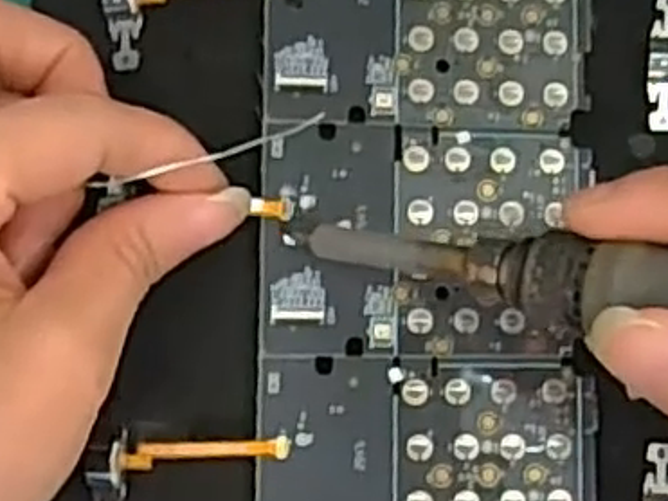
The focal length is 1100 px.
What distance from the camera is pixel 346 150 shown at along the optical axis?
0.867ft

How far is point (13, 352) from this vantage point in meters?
0.212

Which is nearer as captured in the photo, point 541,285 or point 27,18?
point 541,285

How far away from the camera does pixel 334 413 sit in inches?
10.19

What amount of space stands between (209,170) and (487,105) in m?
0.069

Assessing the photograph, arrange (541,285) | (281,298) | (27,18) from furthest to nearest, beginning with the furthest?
1. (281,298)
2. (27,18)
3. (541,285)

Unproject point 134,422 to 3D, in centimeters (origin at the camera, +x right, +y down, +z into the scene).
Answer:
(-4.6, 4.0, 26.1)

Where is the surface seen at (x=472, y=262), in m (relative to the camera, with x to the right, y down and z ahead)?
(0.028, 0.002, 0.223)

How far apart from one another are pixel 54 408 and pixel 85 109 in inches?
2.30

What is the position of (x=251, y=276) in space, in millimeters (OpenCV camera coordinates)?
(-20, 6, 263)

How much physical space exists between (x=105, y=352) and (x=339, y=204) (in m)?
0.068

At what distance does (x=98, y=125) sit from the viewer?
22.2 centimetres

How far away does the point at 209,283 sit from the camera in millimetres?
264

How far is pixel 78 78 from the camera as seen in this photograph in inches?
9.48

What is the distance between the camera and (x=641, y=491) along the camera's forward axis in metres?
0.262

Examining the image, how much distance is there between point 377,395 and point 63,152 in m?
0.092

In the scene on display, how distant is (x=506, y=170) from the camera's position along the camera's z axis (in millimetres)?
265

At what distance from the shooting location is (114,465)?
0.255 meters

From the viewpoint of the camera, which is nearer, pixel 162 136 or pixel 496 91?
pixel 162 136

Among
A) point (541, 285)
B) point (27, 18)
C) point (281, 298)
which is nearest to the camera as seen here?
point (541, 285)
